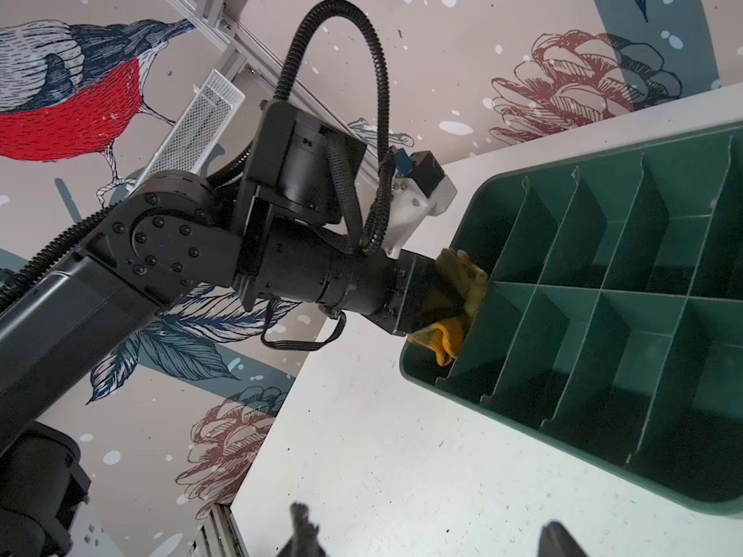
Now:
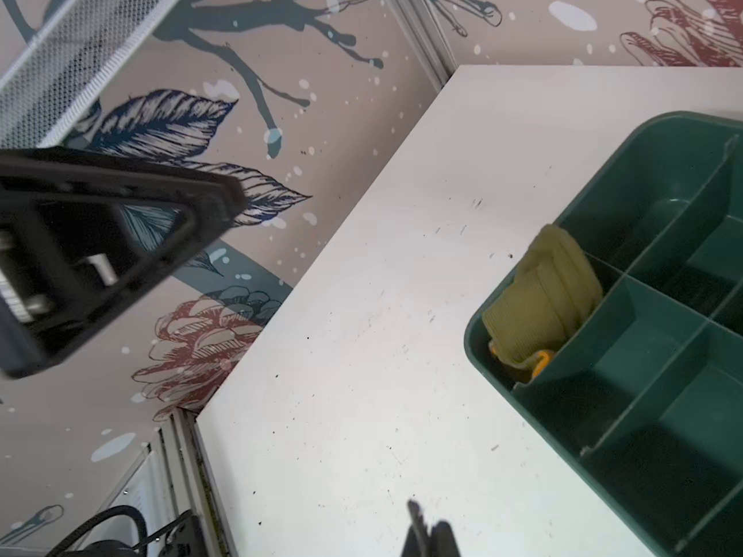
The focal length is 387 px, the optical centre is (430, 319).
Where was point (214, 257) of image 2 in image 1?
[231, 366]
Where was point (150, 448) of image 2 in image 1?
[195, 545]
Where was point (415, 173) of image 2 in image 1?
hidden
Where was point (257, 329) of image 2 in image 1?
[272, 420]
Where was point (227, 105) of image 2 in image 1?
hidden
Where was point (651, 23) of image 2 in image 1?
[503, 119]
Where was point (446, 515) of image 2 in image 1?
[411, 508]
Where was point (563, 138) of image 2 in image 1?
hidden
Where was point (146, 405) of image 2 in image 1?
[189, 505]
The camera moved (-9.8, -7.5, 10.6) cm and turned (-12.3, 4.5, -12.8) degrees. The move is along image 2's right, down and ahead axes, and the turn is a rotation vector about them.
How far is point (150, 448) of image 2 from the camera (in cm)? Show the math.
Match in image 1: (195, 545)
Lens distortion: small, but non-square pixels can throw off triangulation
Depth ≈ 65.9 cm
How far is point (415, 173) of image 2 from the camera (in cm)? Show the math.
Match in image 1: hidden, so can't triangulate
Depth ≈ 59.0 cm
